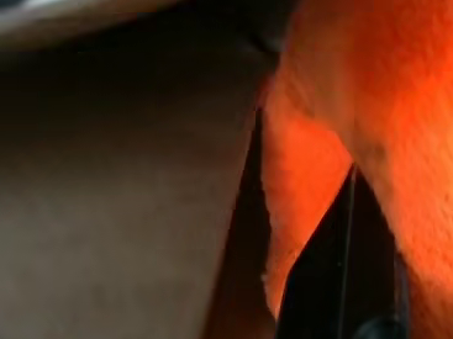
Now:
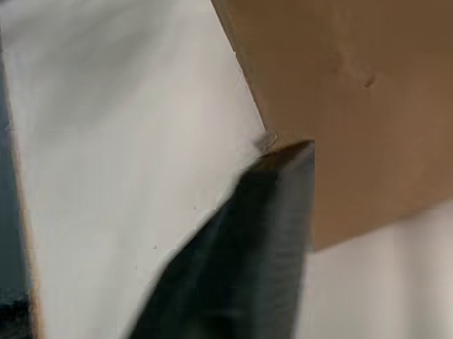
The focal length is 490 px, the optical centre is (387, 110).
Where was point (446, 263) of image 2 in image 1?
out of view
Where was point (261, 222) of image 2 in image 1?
on the gripper
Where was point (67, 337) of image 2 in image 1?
out of view
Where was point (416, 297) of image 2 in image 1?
out of view
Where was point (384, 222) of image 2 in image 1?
out of view
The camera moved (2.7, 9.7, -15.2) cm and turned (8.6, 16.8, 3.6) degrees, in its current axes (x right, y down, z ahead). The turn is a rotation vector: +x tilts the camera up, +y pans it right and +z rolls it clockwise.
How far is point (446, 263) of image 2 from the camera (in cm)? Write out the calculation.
Same point in image 1: out of view, so can't triangulate
Depth ≈ 19.0 cm
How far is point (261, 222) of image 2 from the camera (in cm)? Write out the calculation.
Same point in image 1: it moves with the camera, so can't triangulate
Depth ≈ 6.9 cm
